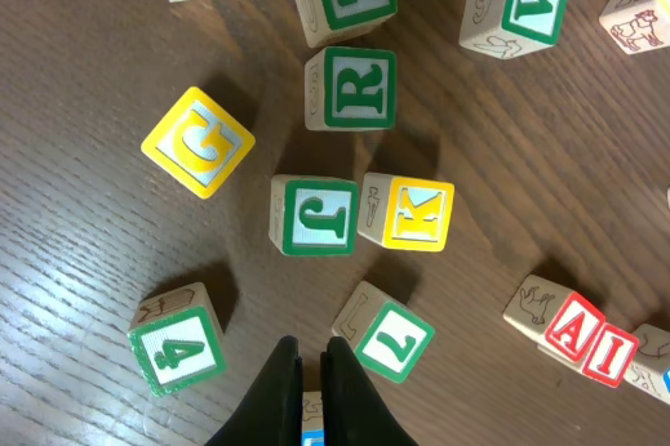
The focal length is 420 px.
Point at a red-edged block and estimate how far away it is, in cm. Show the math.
Pixel: (577, 324)
Edge pixels: (559, 350), (592, 304)
Size in the image = sqrt((592 - 559)^2 + (350 - 304)^2) = 57 px
True size: about 2.9 cm
Distance from the camera = focal length * true size / size in the image = 420 * 2.9 / 57 = 21.4 cm
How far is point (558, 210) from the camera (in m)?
0.232
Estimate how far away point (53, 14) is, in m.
0.158
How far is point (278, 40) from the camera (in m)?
0.180
